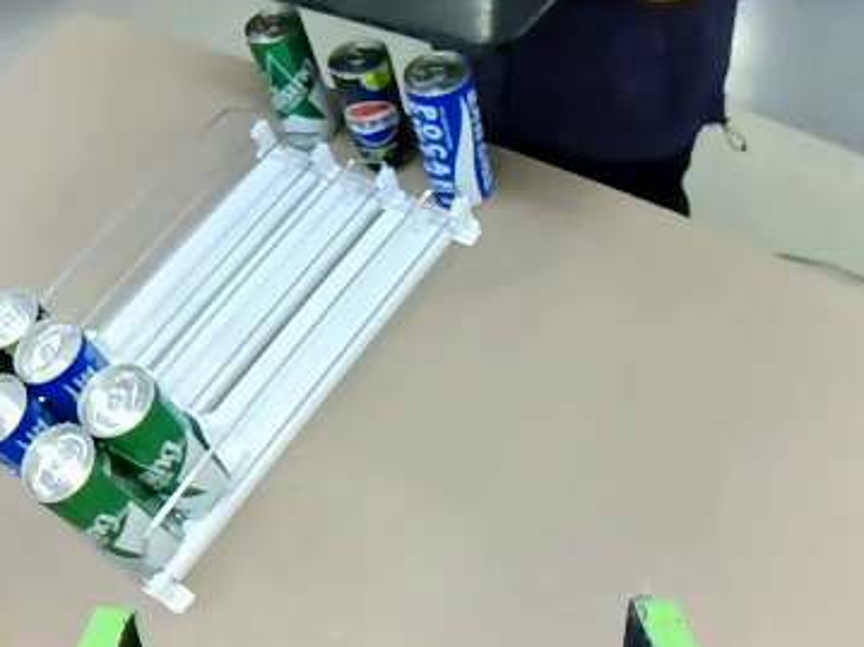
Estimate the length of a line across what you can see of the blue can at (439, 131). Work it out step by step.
Physical span ≈ 5.0 cm
Endpoints: (416, 138), (479, 121)
Apparent span = √((479 - 416)² + (138 - 121)²) = 65 px
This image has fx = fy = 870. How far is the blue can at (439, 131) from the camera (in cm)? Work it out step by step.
Distance = focal length × physical span / apparent span = 870 × 5.0 / 65 = 66.9 cm
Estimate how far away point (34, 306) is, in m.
0.595
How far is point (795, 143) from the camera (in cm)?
182.6
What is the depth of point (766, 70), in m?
1.957
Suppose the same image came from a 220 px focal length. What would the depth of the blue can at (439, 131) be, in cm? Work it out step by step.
Distance = focal length × physical span / apparent span = 220 × 5.0 / 65 = 16.9 cm
